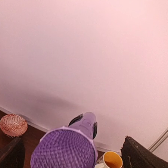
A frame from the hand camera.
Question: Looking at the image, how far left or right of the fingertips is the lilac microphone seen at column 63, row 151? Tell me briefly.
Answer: About 0.006 metres left, I think.

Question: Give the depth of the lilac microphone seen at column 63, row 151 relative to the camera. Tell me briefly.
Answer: Looks like 0.068 metres.

